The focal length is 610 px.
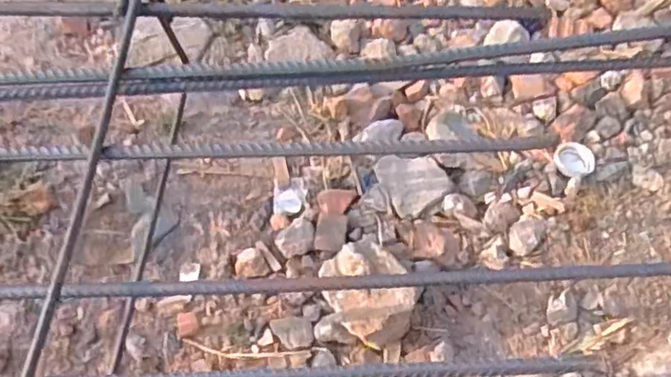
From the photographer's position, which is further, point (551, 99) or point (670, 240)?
point (551, 99)

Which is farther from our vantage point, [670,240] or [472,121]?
[472,121]

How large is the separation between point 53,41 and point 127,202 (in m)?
0.23

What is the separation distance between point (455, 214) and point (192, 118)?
0.981ft

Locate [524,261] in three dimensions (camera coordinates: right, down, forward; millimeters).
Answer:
(182, 71, 569)

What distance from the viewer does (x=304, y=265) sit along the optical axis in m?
0.59

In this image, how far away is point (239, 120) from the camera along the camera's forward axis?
26.75 inches

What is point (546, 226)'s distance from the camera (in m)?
0.58

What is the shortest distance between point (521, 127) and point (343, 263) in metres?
0.24

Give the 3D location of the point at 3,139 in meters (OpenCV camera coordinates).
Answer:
(-0.344, -0.050, 0.685)

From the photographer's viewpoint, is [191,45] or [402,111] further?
[191,45]

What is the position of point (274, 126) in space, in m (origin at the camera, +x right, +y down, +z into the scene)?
(-0.064, -0.066, 0.670)

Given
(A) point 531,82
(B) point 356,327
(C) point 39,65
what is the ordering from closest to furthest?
(B) point 356,327, (A) point 531,82, (C) point 39,65

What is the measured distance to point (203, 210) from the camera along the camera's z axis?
2.080 ft

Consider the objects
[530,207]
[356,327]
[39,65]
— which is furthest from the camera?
[39,65]

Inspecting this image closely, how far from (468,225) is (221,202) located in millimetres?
252

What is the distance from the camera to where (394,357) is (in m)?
0.54

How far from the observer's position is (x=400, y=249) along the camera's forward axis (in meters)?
0.58

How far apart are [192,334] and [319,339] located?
0.396 ft

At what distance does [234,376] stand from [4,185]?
0.40 metres

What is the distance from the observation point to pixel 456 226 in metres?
0.60

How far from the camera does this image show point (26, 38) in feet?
2.46

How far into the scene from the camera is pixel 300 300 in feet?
1.88
